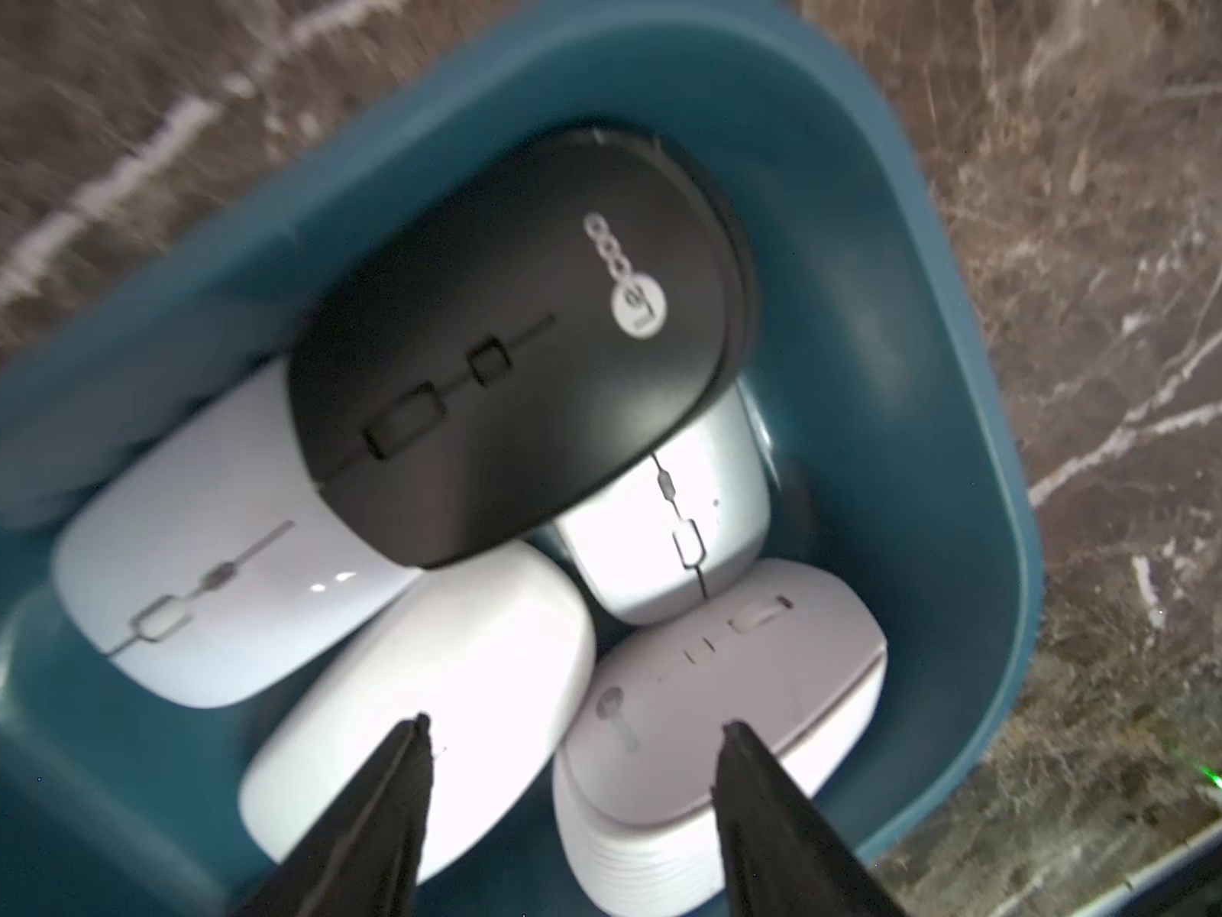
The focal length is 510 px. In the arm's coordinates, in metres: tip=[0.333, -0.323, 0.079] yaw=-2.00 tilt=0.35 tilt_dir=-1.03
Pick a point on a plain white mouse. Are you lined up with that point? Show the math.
Plain white mouse: pixel (456, 675)
Spot straight below the gripper: (543, 643)
Gap right in the picture ≈ -0.021 m
Gap up in the picture ≈ -0.004 m
Picture right, in the arm's axes = (cos(yaw), sin(yaw)) = (cos(-2.00), sin(-2.00)) = (-0.416, -0.909)
Picture up, in the arm's axes = (-sin(yaw), cos(yaw)) = (0.909, -0.416)
Move = gap right × picture right + gap up × picture up = -0.021 × (-0.416, -0.909) + (-0.004) × (0.909, -0.416) = (0.005, 0.021) m
New position = tip + move = (0.333, -0.323) + (0.005, 0.021) = (0.338, -0.302) m
Distance to move = √(0.005² + 0.021²) = 0.022 m
Lined up (within 0.02 m)? 0.022 ≥ 0.02, so no
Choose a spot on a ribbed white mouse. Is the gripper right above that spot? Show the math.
Ribbed white mouse: pixel (768, 659)
Spot straight below the gripper: (543, 643)
Gap right in the picture ≈ 0.055 m
Gap up in the picture ≈ -0.001 m
Picture right, in the arm's axes = (cos(yaw), sin(yaw)) = (cos(-2.00), sin(-2.00)) = (-0.416, -0.909)
Picture up, in the arm's axes = (-sin(yaw), cos(yaw)) = (0.909, -0.416)
Move = gap right × picture right + gap up × picture up = 0.055 × (-0.416, -0.909) + (-0.001) × (0.909, -0.416) = (-0.024, -0.050) m
New position = tip + move = (0.333, -0.323) + (-0.024, -0.050) = (0.309, -0.373) m
Distance to move = √((-0.024)² + (-0.050)²) = 0.055 m
Lined up (within 0.02 m)? 0.055 ≥ 0.02, so no
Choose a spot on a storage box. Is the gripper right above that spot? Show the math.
Storage box: pixel (885, 335)
Spot straight below the gripper: (543, 643)
Gap right in the picture ≈ 0.064 m
Gap up in the picture ≈ 0.071 m
Picture right, in the arm's axes = (cos(yaw), sin(yaw)) = (cos(-2.00), sin(-2.00)) = (-0.416, -0.909)
Picture up, in the arm's axes = (-sin(yaw), cos(yaw)) = (0.909, -0.416)
Move = gap right × picture right + gap up × picture up = 0.064 × (-0.416, -0.909) + 0.071 × (0.909, -0.416) = (0.038, -0.088) m
New position = tip + move = (0.333, -0.323) + (0.038, -0.088) = (0.371, -0.411) m
Distance to move = √(0.038² + (-0.088)²) = 0.096 m
Lined up (within 0.02 m)? 0.096 ≥ 0.02, so no
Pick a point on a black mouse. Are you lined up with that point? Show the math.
Black mouse: pixel (521, 358)
Spot straight below the gripper: (543, 643)
Gap right in the picture ≈ -0.008 m
Gap up in the picture ≈ 0.067 m
Picture right, in the arm's axes = (cos(yaw), sin(yaw)) = (cos(-2.00), sin(-2.00)) = (-0.416, -0.909)
Picture up, in the arm's axes = (-sin(yaw), cos(yaw)) = (0.909, -0.416)
Move = gap right × picture right + gap up × picture up = -0.008 × (-0.416, -0.909) + 0.067 × (0.909, -0.416) = (0.064, -0.021) m
New position = tip + move = (0.333, -0.323) + (0.064, -0.021) = (0.397, -0.344) m
Distance to move = √(0.064² + (-0.021)²) = 0.067 m
Lined up (within 0.02 m)? 0.067 ≥ 0.02, so no
